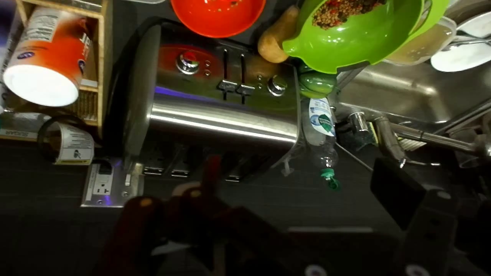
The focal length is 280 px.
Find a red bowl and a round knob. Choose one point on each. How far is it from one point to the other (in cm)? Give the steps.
Red bowl: at (215, 18), depth ≈ 46.5 cm
Round knob: at (277, 83), depth ≈ 49.9 cm
Gap across the image ≈ 14.6 cm
Depth gap = 49.9 - 46.5 = 3.4 cm
Distance = √(gap across the image² + depth gap²) = √(14.6² + 3.4²) = 15.0 cm
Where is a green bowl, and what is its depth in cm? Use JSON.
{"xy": [355, 43], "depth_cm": 50.4}
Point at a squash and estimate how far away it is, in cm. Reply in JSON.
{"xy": [280, 32], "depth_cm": 47.6}
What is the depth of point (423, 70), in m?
0.85
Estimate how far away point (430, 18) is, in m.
0.43
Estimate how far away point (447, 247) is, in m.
0.08
